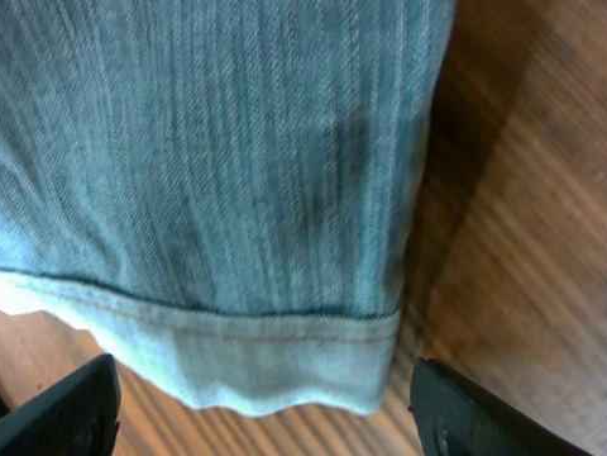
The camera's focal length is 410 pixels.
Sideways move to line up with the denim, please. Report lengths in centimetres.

2.5 centimeters left

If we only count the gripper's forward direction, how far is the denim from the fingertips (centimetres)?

1.1 centimeters

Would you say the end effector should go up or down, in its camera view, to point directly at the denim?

up

